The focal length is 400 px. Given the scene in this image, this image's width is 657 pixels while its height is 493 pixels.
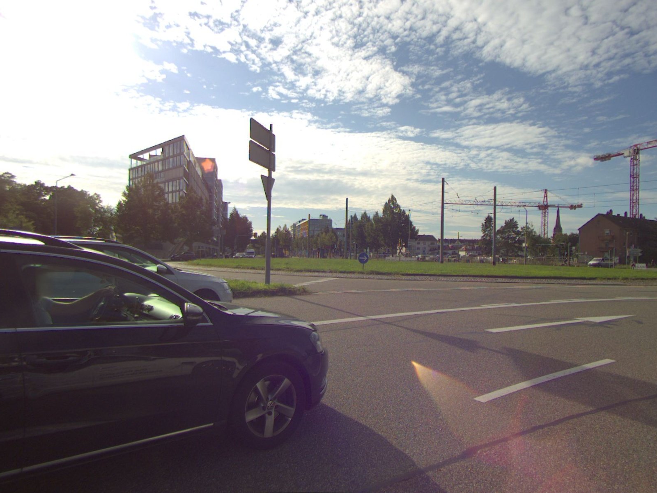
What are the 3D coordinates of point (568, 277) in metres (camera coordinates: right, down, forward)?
(11.25, 1.42, 19.58)

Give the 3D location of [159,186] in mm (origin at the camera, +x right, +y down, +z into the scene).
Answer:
(-26599, -9062, 62458)

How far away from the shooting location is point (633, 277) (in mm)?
21238

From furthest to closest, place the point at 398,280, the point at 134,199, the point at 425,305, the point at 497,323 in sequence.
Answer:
the point at 134,199 > the point at 398,280 > the point at 425,305 > the point at 497,323

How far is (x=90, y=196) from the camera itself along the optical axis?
53.0 metres

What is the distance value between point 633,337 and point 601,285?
11125 mm

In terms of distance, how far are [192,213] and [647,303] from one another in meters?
65.0

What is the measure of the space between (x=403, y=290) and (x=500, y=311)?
13.5 feet

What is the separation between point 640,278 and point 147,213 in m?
56.5

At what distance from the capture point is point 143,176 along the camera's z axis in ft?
205

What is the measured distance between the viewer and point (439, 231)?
1658 inches

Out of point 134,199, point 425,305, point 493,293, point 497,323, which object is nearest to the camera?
point 497,323

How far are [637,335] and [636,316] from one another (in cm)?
262

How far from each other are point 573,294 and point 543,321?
241 inches

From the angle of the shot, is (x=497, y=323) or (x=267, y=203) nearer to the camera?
(x=497, y=323)

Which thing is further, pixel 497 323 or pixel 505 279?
pixel 505 279

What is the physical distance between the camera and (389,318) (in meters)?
8.48

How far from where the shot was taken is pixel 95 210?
53.8 metres

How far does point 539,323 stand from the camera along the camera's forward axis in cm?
839

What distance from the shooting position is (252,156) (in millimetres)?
11954

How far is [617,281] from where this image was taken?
62.6ft

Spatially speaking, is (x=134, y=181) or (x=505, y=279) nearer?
(x=505, y=279)

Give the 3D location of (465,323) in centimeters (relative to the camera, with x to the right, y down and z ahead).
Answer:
(269, 146, 814)
